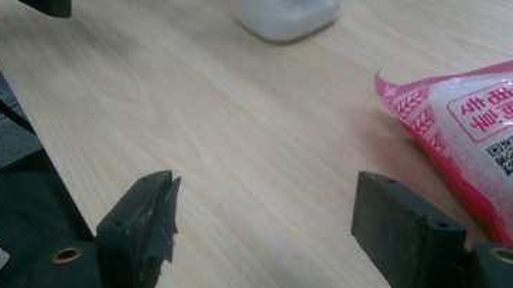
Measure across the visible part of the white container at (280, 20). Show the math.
Actual size: about 7.2 cm
Opposite edges: (238, 21), (332, 21)
Apparent size = 332 - 238 = 94 px
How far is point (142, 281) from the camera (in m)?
0.071
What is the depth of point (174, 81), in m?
0.216
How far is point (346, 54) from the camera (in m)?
0.214
